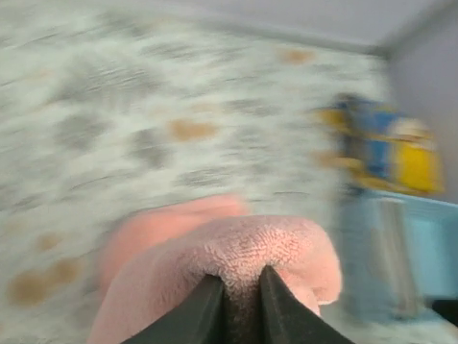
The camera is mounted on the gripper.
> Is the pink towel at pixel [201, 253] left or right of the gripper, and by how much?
Approximately 0.013 meters left.
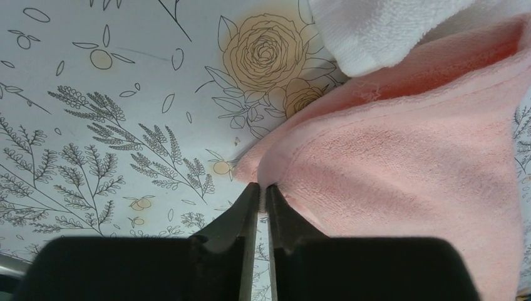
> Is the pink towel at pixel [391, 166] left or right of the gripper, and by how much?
Approximately 0.086 meters right.
